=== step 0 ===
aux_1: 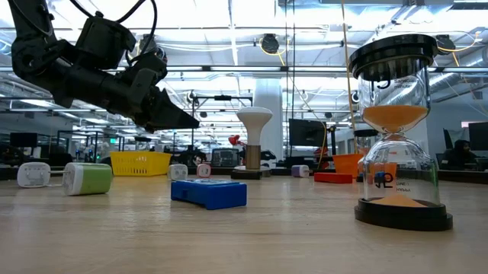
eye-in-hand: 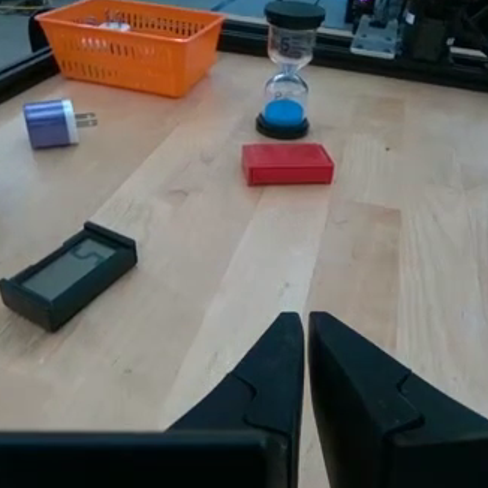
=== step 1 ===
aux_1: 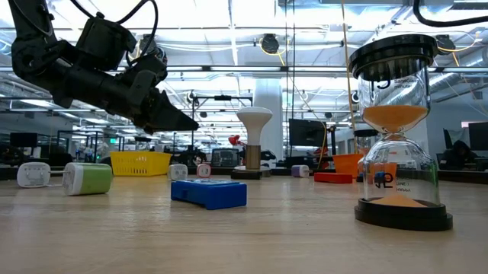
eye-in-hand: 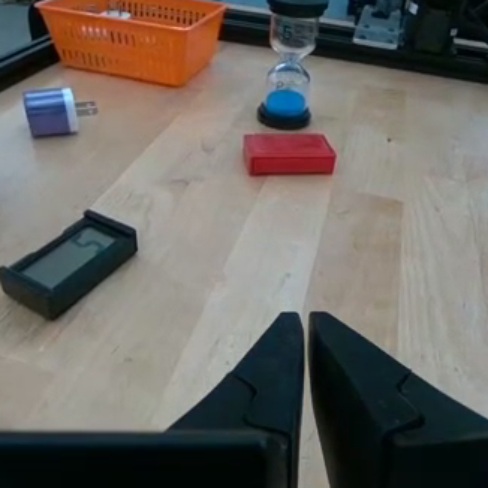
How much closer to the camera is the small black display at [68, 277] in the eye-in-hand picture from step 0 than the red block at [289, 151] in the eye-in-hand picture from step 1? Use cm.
10.0 cm

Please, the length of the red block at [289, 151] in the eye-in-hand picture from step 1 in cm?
approximately 6.5 cm

